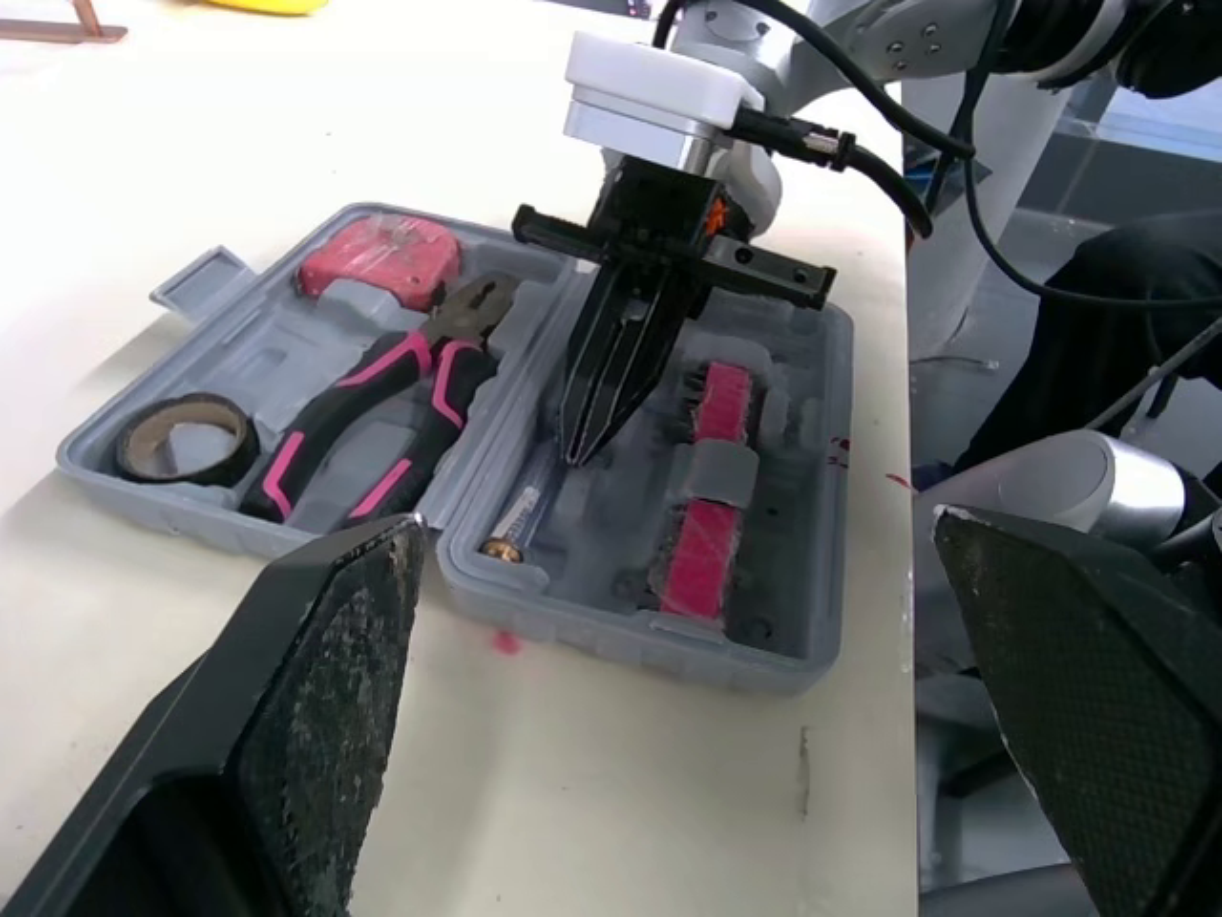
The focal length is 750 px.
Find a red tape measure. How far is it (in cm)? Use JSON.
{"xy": [377, 258], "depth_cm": 31.4}
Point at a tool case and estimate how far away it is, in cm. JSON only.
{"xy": [631, 646], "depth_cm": 20.2}
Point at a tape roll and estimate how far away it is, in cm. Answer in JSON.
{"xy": [140, 449], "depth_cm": 22.7}
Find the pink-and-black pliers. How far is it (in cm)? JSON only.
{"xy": [400, 377], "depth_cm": 26.7}
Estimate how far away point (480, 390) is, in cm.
26.5
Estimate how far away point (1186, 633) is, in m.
0.065
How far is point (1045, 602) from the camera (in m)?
0.079
